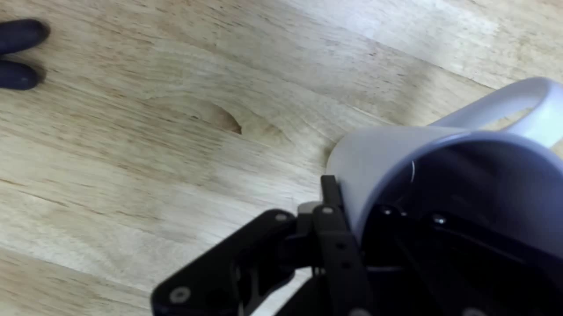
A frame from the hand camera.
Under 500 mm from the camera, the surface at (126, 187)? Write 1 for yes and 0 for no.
1
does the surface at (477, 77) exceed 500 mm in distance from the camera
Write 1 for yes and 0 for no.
0
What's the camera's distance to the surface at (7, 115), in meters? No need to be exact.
0.25 m or so.
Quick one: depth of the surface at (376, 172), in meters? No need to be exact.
The depth is 0.12 m.
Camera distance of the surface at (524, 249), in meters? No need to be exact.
The surface at (524, 249) sits about 0.10 m away.
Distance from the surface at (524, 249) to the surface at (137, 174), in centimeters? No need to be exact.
25 cm or so.
